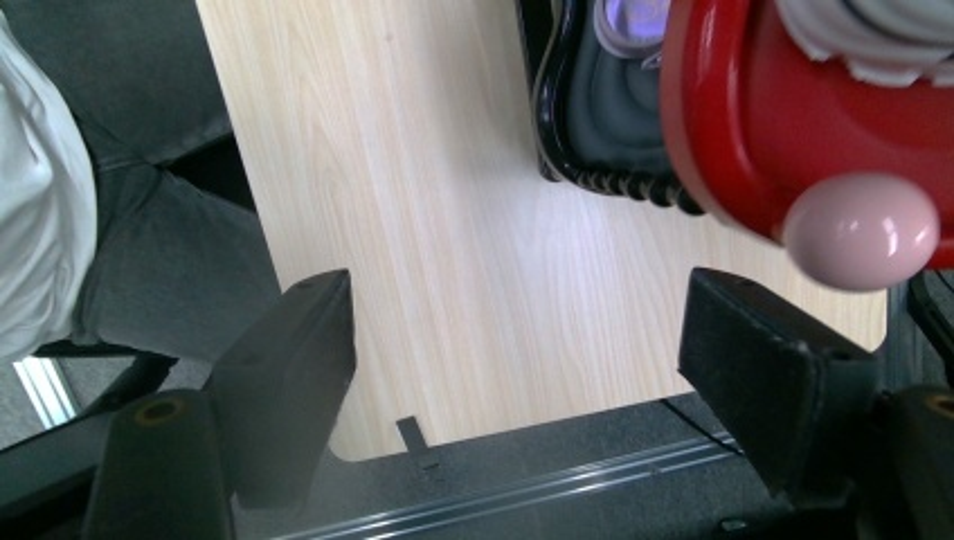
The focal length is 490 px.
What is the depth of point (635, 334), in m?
0.496
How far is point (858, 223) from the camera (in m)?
0.118
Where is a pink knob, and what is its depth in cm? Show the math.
Location: (860, 230)
Edge pixels: (860, 174), (860, 291)
Size in the image = 291 − 174 = 117 px
Actual size ≈ 3.0 cm
Depth = focal length × actual size ÷ size in the image = 490 × 3.0 ÷ 117 = 12.6 cm
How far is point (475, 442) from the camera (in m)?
1.229
